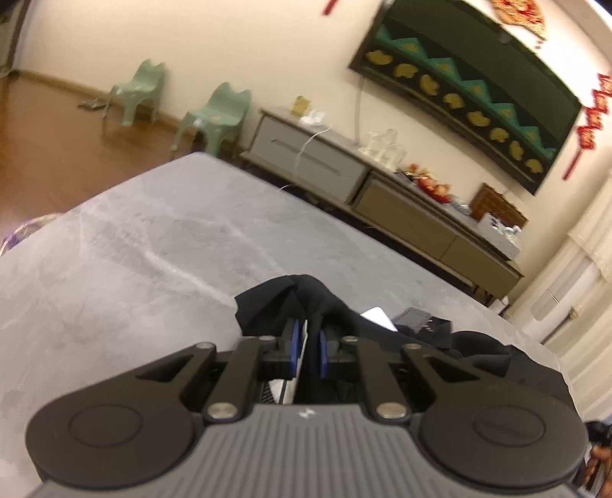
**Question:** Say the depth of the point at column 370, row 149.
[1] 4.0 m
[2] 1.4 m
[3] 2.0 m
[4] 2.8 m
**Answer:** [2] 1.4 m

**Question:** Tell me how far into the scene the point at column 333, row 195 sits, measured from the camera.
[1] 1.4 m
[2] 3.0 m
**Answer:** [1] 1.4 m

**Question:** how far away is the point at column 298, row 104 from the camera in this shot
[1] 2.1 m
[2] 1.5 m
**Answer:** [2] 1.5 m

**Question:** Is the point at column 190, row 334 nearer to the point the photo was taken from than the point at column 482, row 131?
[1] Yes
[2] No
**Answer:** [1] Yes

